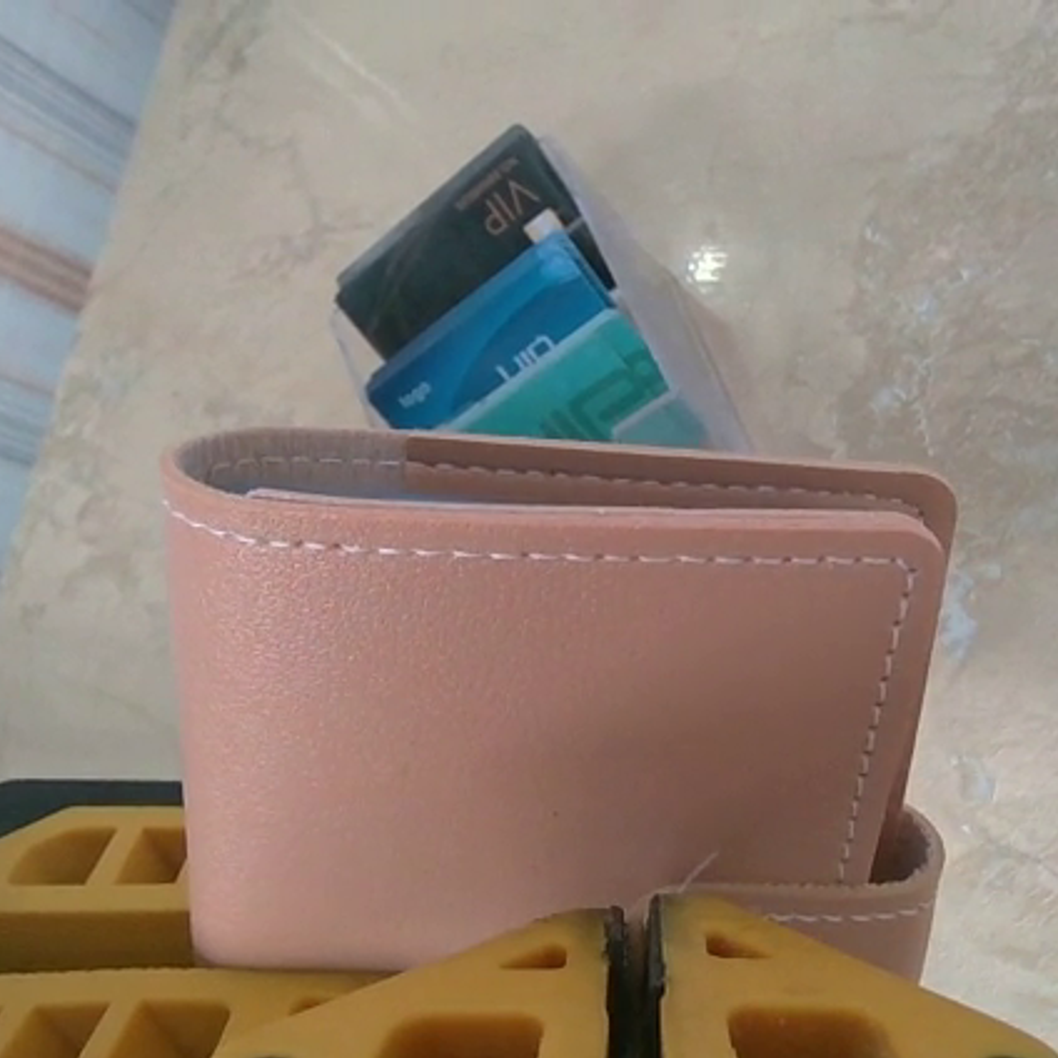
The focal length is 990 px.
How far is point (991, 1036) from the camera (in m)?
0.066
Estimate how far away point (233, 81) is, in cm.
55.5
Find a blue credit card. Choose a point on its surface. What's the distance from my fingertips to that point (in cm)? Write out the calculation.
Where the fingertips would meet: at (640, 947), depth ≈ 9.4 cm
Blue credit card: at (515, 323), depth ≈ 31.5 cm
Forward = object depth − fingertip depth = 31.5 − 9.4 = 22.1 cm
Right of the fingertips ≈ -3.8 cm
Down from the fingertips ≈ -12.0 cm
Straight-line distance = √(forward² + right² + down²) = √(22.1² + (-3.8)² + (-12.0)²) = 25.4 cm
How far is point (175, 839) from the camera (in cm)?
12.9
